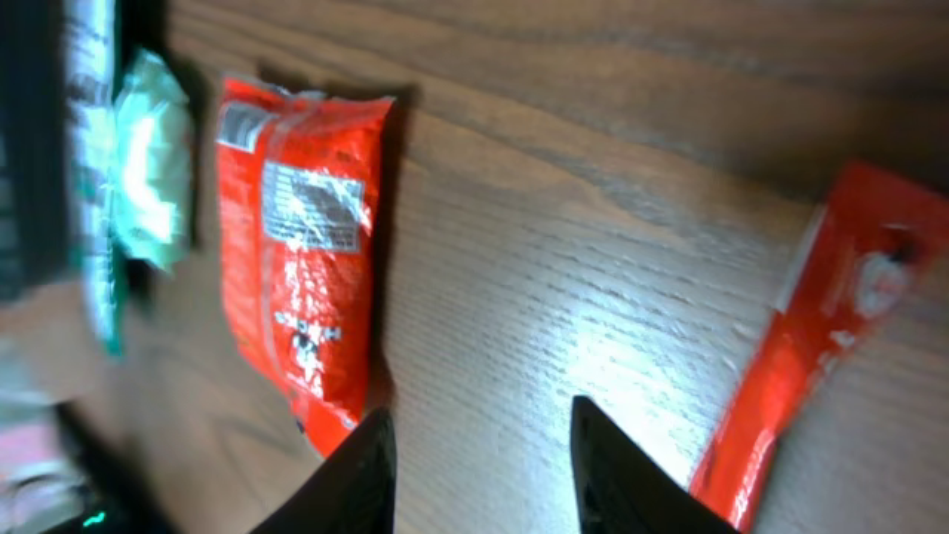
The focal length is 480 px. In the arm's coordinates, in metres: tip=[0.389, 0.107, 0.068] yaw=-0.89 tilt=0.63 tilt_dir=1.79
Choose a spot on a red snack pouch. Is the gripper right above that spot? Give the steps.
Red snack pouch: pixel (298, 141)
Spot straight below the gripper: (599, 339)
Gap right in the image ~ -0.113 m
Gap up in the image ~ 0.066 m
Image right, in the arm's axes = (cos(yaw), sin(yaw)) = (cos(-0.89), sin(-0.89)) = (0.629, -0.777)
Image up, in the arm's axes = (-sin(yaw), cos(yaw)) = (0.777, 0.629)
Move = gap right * image right + gap up * image up = -0.113 * (0.629, -0.777) + 0.066 * (0.777, 0.629) = (-0.020, 0.129) m
New position = tip + move = (0.389, 0.107) + (-0.020, 0.129) = (0.369, 0.236) m
Distance to move = sqrt((-0.020)**2 + 0.129**2) = 0.131 m
Lined up (within 0.02 m)? 0.131 >= 0.02, so no
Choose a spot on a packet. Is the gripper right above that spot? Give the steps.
Packet: pixel (153, 119)
Spot straight below the gripper: (599, 339)
Gap right in the image ~ -0.239 m
Gap up in the image ~ 0.084 m
Image right, in the arm's axes = (cos(yaw), sin(yaw)) = (cos(-0.89), sin(-0.89)) = (0.629, -0.777)
Image up, in the arm's axes = (-sin(yaw), cos(yaw)) = (0.777, 0.629)
Move = gap right * image right + gap up * image up = -0.239 * (0.629, -0.777) + 0.084 * (0.777, 0.629) = (-0.085, 0.239) m
New position = tip + move = (0.389, 0.107) + (-0.085, 0.239) = (0.304, 0.346) m
Distance to move = sqrt((-0.085)**2 + 0.239**2) = 0.254 m
Lined up (within 0.02 m)? 0.254 >= 0.02, so no
